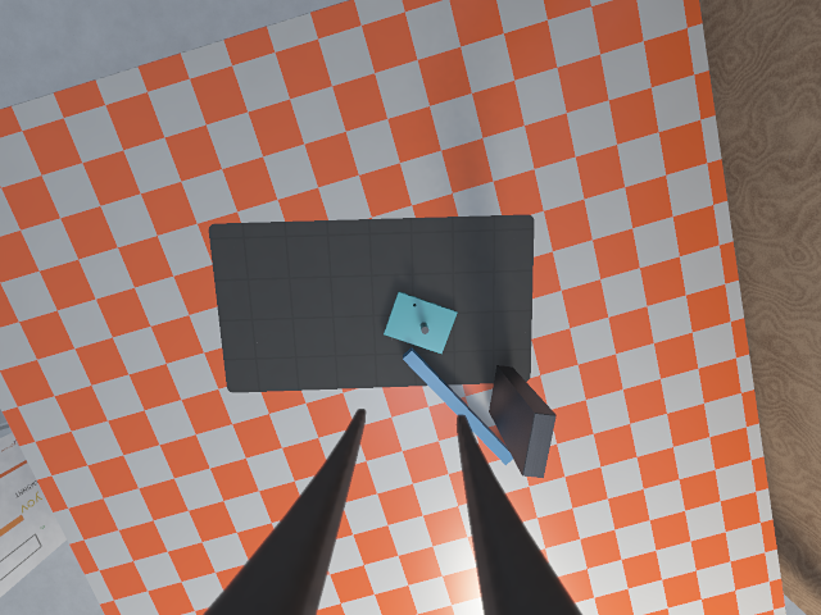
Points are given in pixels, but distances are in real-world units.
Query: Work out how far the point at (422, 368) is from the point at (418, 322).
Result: 58 mm
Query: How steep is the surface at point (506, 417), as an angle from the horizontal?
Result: 90 deg
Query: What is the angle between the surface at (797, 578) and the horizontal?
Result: 90 deg
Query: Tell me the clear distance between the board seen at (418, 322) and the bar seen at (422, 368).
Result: 6 mm
